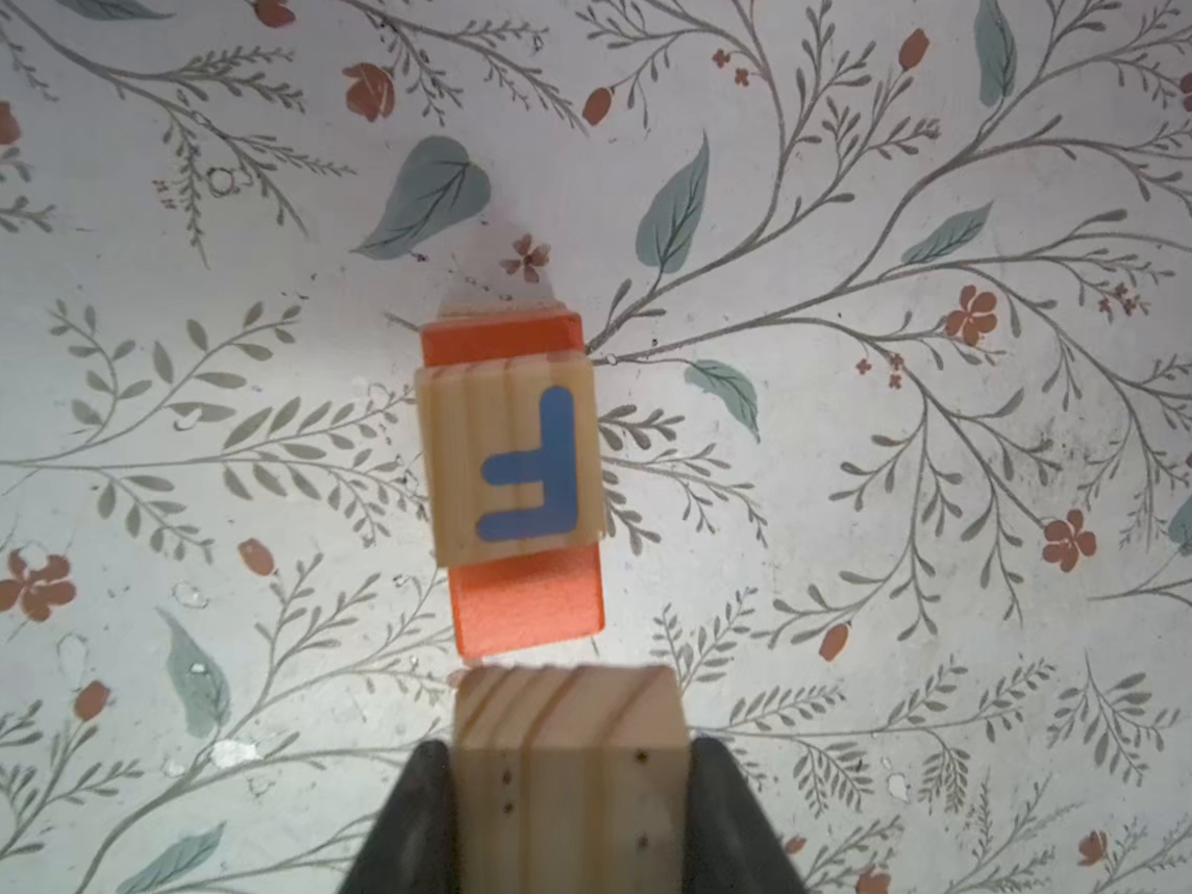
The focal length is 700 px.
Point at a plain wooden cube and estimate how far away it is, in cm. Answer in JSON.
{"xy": [566, 828], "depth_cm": 8.3}
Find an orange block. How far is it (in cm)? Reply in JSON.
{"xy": [528, 611], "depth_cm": 13.6}
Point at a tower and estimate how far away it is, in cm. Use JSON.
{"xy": [510, 464], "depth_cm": 11.6}
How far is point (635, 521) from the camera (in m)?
0.186
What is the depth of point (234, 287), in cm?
15.9
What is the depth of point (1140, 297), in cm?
20.6
